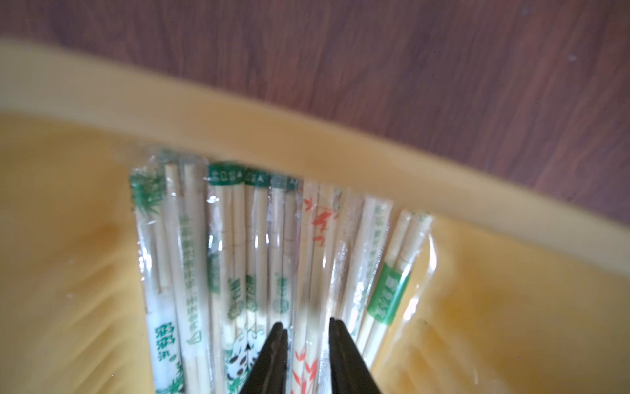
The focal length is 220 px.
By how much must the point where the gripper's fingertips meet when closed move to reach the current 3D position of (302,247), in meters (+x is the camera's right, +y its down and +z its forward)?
(-0.004, -0.030, 0.005)

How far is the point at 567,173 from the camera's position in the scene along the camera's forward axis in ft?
0.299

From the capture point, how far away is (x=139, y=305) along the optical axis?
0.110 meters

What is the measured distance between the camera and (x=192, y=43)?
0.238ft

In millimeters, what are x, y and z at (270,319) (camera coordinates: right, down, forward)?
(-21, 58, 113)

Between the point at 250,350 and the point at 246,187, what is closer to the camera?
the point at 246,187

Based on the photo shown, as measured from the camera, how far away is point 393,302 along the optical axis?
11.3 centimetres

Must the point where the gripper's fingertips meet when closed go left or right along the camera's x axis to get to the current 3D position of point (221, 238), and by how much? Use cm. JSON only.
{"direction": "left", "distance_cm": 3.8}

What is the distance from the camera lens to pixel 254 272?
103 millimetres

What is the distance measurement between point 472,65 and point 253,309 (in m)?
0.132

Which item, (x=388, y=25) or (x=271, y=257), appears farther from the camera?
(x=271, y=257)

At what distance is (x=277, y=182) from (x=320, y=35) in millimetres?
50

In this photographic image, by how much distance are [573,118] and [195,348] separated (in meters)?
0.188

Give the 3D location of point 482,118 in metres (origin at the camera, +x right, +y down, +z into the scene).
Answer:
(0.064, -0.028, 0.083)

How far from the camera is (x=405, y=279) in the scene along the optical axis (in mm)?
111

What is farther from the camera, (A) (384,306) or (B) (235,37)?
(A) (384,306)

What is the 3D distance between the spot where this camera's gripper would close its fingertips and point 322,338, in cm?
2.7

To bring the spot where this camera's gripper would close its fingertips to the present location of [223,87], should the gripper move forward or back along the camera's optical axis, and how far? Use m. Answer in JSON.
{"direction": "back", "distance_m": 0.018}

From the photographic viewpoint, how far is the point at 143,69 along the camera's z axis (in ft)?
0.244

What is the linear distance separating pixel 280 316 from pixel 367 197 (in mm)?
71

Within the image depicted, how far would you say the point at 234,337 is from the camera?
0.110m

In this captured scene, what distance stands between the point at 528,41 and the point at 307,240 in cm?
10.4

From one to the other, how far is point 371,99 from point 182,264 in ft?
0.337

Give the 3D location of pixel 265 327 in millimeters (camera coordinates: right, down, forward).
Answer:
(-24, 62, 113)

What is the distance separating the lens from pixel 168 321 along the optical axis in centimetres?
10.3
